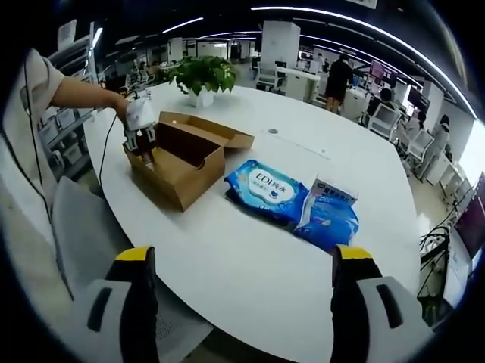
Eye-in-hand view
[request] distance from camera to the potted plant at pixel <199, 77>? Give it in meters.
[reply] Its depth is about 0.636 m.
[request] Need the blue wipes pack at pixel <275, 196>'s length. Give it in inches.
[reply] About 6.9 in, I think.
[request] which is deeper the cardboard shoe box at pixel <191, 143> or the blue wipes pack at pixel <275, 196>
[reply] Looks like the cardboard shoe box.
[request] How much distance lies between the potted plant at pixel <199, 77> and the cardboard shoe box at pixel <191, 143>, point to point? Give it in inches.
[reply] Estimated: 17.6 in.
